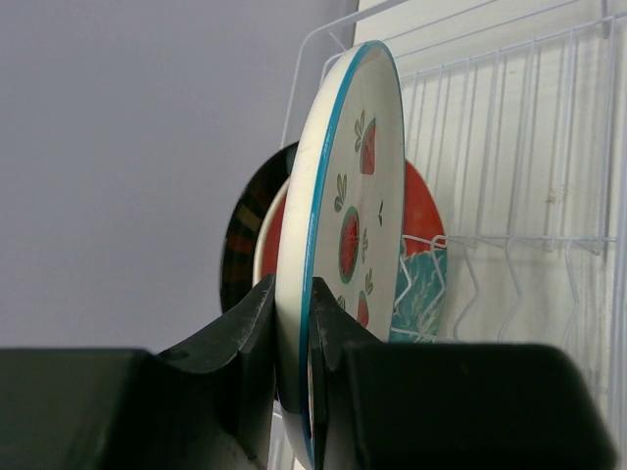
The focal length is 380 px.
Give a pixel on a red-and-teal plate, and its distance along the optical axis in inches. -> [423, 255], 13.8 in
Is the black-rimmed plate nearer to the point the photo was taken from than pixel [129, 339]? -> yes
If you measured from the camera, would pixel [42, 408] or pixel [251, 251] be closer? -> Pixel [42, 408] is nearer the lens.
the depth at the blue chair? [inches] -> This image doesn't seem to have a blue chair in it.
